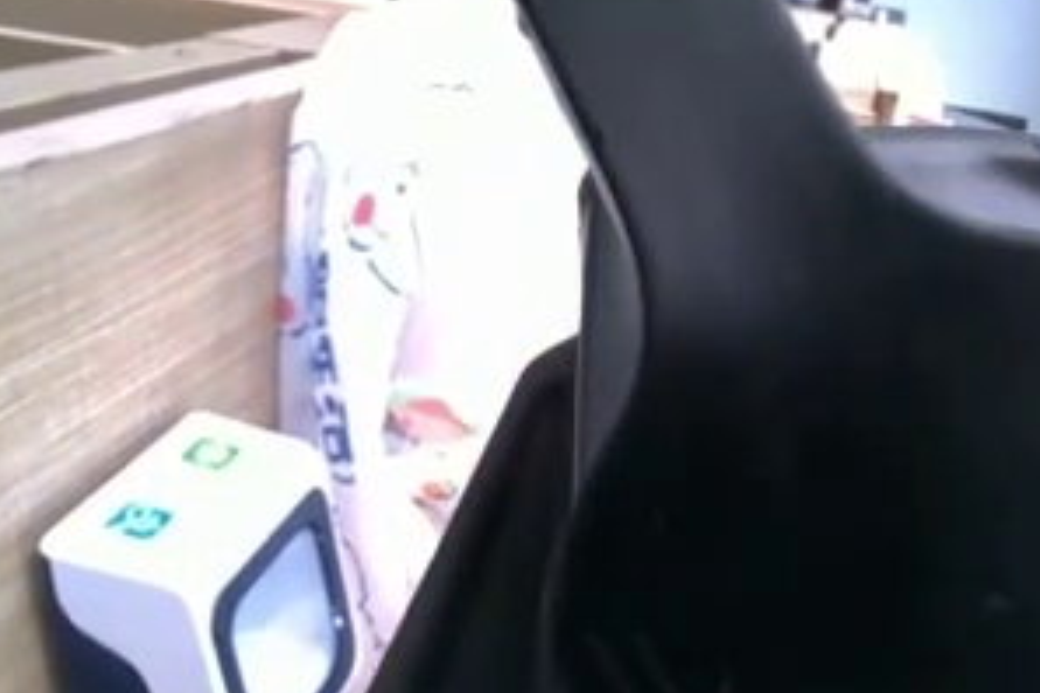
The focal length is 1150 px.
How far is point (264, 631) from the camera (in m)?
0.40
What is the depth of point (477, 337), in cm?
64.9
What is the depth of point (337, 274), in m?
0.47
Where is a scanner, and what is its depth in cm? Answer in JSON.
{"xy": [204, 631], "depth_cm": 36.0}
